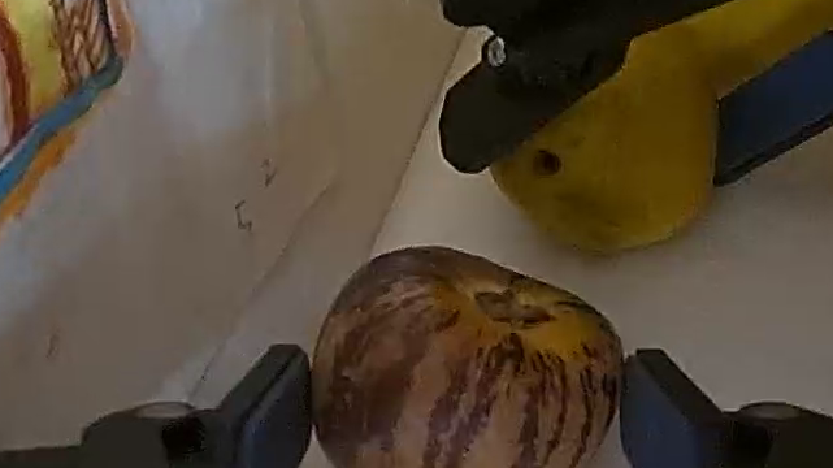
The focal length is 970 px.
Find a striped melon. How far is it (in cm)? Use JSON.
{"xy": [464, 381], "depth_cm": 12.6}
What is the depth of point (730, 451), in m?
0.098
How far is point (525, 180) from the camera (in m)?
0.193
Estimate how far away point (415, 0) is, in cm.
26.9
